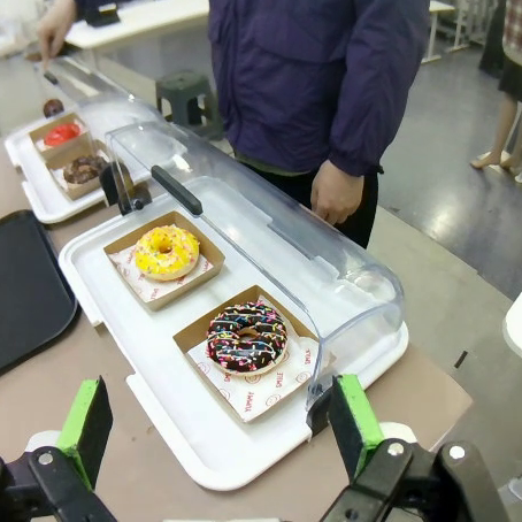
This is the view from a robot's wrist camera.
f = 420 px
To pick up the yellow donut @ (168, 252), how wide is it across?
Answer: 9.2 cm
Find the depth of the chocolate donut @ (86, 168).
Answer: 77.2 cm
